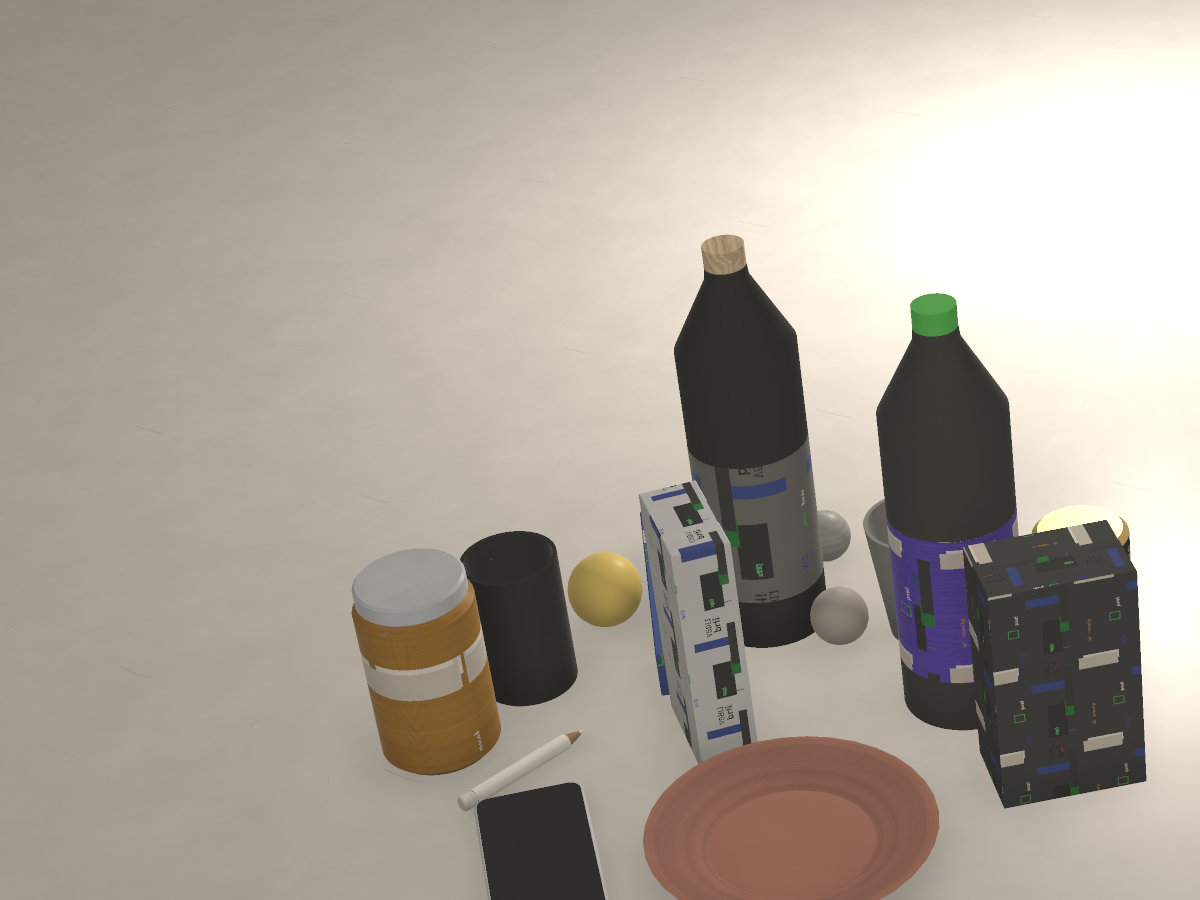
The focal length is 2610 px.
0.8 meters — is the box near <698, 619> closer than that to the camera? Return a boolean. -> False
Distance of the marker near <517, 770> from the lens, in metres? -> 1.83 meters
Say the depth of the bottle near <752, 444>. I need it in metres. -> 1.84 meters
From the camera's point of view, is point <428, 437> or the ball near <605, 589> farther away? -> Point <428, 437>
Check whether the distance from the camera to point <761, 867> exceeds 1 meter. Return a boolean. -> True
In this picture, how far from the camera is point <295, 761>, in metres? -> 1.89 meters
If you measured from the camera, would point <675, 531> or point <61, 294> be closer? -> Point <675, 531>
